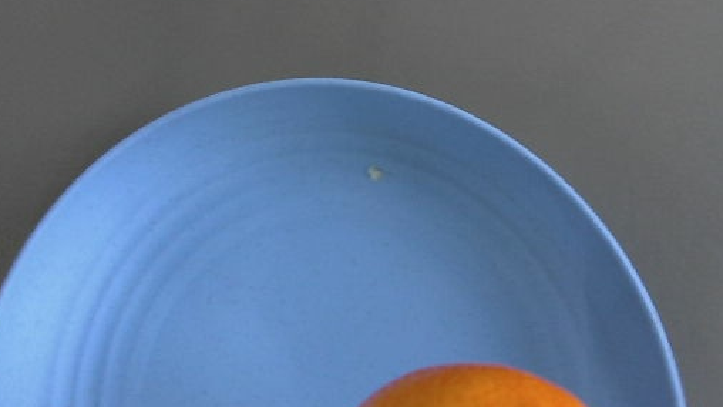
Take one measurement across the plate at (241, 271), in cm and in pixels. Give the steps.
Real size: about 20.3 cm
Edges: (9, 273), (635, 273)
Apparent size = 635 - 9 = 626 px
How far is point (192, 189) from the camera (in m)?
0.24
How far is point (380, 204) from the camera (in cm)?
23.4
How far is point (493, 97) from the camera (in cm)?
24.1
